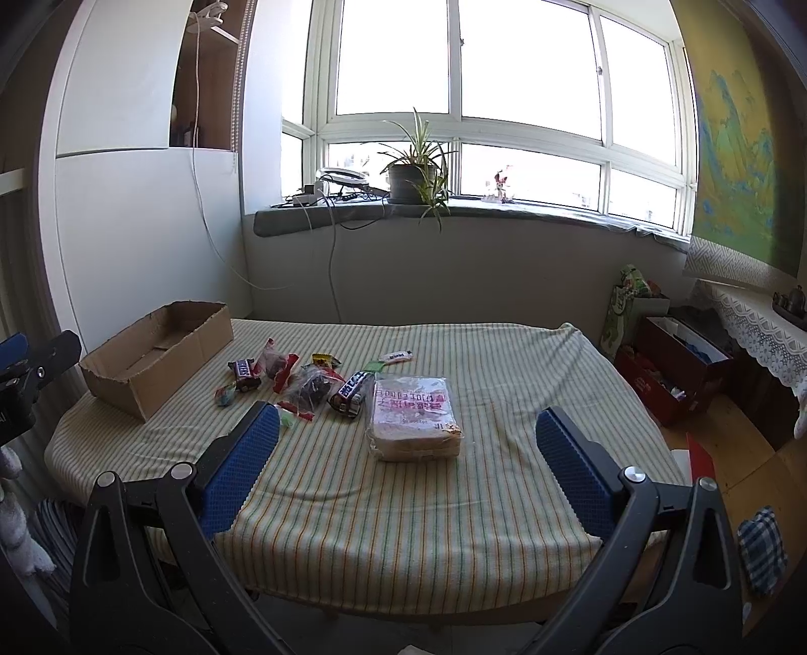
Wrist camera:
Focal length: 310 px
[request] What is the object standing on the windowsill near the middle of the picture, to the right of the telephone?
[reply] It is a potted plant with long, narrow green leaves.
[request] distance from camera to the big wrapped pack located at (x=415, y=421)?
[reply] Approximately 26.2cm
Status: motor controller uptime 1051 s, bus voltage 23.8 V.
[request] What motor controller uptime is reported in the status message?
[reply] The reported motor controller uptime is 1051 s.
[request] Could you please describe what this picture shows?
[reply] The picture shows two gripper jaws in front of a table with a striped cloth, on which there are assorted packaged items and an open cardboard box, in a room with large bright windows.
[request] Ignore everything else; how wide is the big wrapped pack located at (x=415, y=421)?
[reply] Approximately 7.9cm
